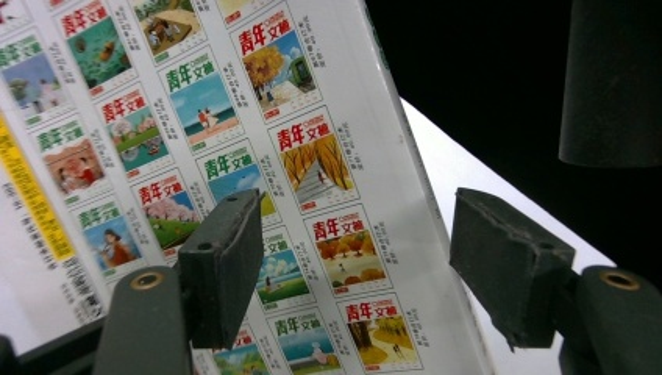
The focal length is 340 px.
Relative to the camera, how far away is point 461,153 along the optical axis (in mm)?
490

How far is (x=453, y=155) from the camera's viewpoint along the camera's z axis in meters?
0.484

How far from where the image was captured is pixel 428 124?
522 mm
